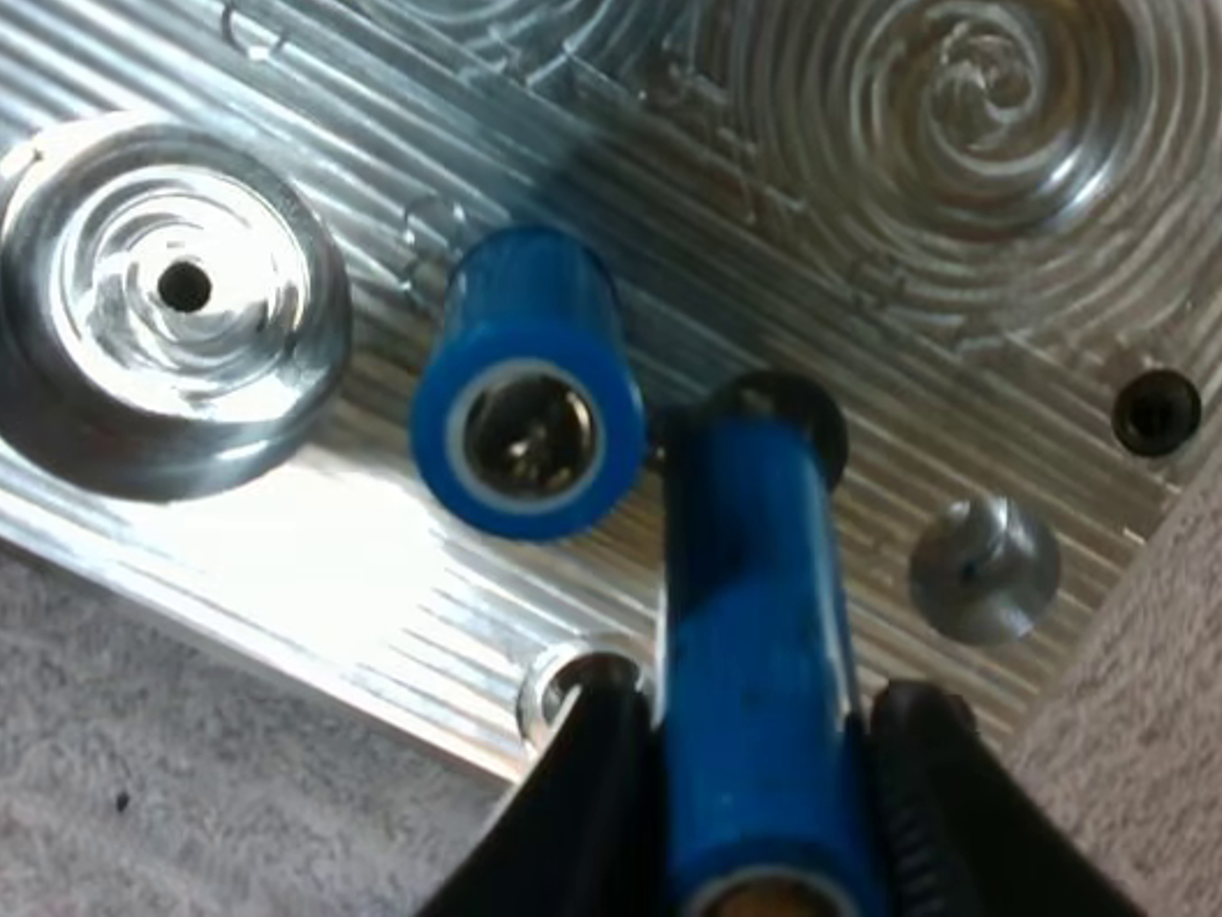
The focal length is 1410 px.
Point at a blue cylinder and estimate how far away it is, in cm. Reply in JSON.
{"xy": [762, 725], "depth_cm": 9.7}
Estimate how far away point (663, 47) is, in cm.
14.6
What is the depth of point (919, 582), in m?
0.164
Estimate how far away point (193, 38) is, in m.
0.140
